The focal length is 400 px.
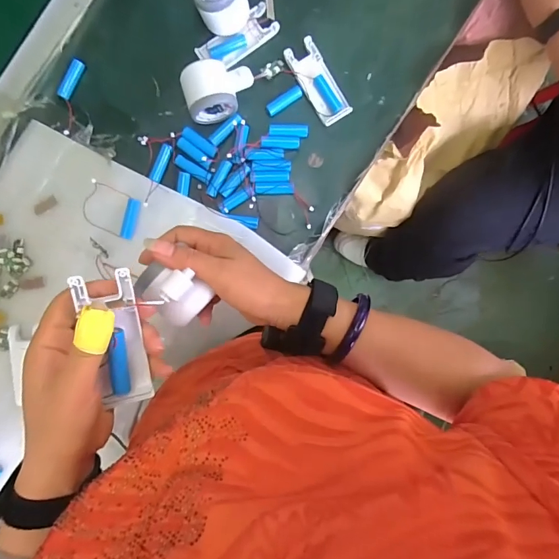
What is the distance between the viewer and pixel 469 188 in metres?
0.738

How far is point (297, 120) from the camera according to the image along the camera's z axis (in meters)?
0.508

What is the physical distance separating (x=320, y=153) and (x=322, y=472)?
16.03 inches

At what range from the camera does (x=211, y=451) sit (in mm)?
235

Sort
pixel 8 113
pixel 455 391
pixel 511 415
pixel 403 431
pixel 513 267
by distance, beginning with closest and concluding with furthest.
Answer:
1. pixel 403 431
2. pixel 511 415
3. pixel 455 391
4. pixel 8 113
5. pixel 513 267

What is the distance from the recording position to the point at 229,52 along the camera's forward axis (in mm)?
505

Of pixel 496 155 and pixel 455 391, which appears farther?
pixel 496 155

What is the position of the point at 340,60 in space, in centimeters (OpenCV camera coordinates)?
(7.9, -28.3, 51.6)

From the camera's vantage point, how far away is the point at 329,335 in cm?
33.7

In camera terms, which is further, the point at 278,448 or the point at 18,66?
the point at 18,66

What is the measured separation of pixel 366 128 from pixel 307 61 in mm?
110

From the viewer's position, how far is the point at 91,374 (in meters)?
0.256

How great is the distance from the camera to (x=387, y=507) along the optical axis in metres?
0.173

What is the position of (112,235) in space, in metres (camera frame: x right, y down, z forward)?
(-0.207, -0.055, 0.494)

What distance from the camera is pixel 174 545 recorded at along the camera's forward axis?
20.2 centimetres

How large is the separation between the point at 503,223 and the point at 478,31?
31.4 centimetres

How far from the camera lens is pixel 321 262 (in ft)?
4.071

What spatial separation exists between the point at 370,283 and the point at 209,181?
0.824m

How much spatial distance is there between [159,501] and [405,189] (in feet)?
1.997

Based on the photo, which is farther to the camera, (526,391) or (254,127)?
(254,127)

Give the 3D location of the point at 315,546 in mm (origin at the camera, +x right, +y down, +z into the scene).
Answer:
(15, 113, 168)

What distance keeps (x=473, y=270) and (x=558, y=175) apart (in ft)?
2.278

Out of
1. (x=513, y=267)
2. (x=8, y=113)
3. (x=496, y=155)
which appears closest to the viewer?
(x=8, y=113)
